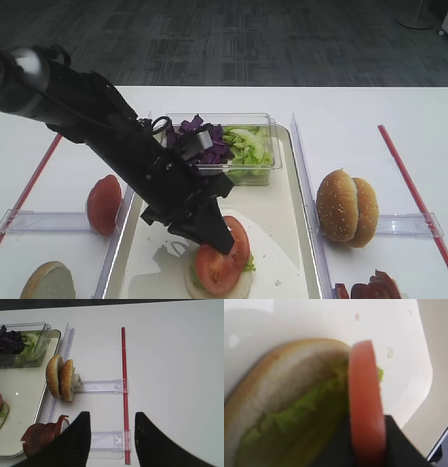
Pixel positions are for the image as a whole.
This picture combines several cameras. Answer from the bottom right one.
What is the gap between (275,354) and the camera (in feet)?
0.42

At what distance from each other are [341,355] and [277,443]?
1.82 inches

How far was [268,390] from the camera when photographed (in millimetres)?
123

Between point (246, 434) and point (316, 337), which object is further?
point (316, 337)

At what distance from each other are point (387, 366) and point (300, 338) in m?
0.07

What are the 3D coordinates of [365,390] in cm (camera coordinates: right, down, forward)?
(0.9, 0.2, 9.4)

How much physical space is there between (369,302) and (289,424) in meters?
0.08

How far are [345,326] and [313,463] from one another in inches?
3.56

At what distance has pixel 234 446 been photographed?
4.74 inches

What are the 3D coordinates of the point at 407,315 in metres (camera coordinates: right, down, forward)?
(0.045, -0.043, 0.191)

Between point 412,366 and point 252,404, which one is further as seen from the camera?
point 412,366

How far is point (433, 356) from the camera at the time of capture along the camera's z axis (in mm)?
222

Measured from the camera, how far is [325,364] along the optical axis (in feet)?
0.45

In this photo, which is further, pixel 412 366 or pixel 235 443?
pixel 412 366

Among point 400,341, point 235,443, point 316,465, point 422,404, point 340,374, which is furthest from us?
point 422,404

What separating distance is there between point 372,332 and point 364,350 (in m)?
0.07

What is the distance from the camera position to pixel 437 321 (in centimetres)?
19.7

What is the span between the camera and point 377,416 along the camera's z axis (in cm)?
9.1

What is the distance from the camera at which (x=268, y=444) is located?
127 millimetres

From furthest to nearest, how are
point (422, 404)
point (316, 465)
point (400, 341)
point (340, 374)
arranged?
point (422, 404) → point (400, 341) → point (340, 374) → point (316, 465)

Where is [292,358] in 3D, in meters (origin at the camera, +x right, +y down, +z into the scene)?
(-0.017, -0.010, 0.127)

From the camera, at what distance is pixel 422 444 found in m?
0.22

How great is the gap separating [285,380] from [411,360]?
0.11 m
